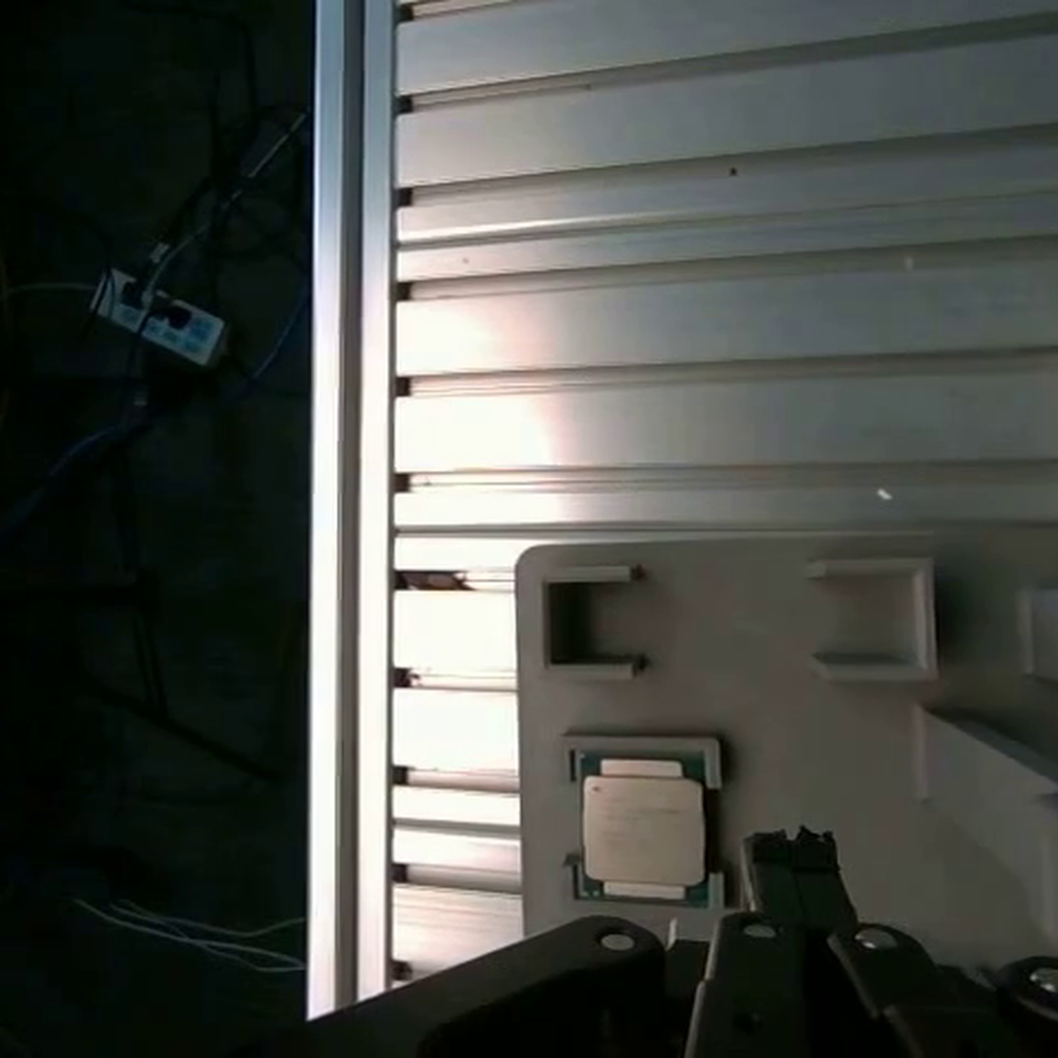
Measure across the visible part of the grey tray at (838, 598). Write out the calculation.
Actual size ≈ 12.5 cm
Edge pixels: (846, 538), (855, 901)
Size in the image = √((855 - 846)² + (901 - 538)²) = 363 px
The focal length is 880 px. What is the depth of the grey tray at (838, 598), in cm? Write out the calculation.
Depth = focal length · actual size / size in the image = 880 · 12.5 / 363 = 30.3 cm
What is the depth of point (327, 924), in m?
0.352
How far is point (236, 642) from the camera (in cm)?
132.2
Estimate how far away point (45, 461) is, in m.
1.447
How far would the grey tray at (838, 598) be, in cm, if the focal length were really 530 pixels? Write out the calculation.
Depth = focal length · actual size / size in the image = 530 · 12.5 / 363 = 18.3 cm
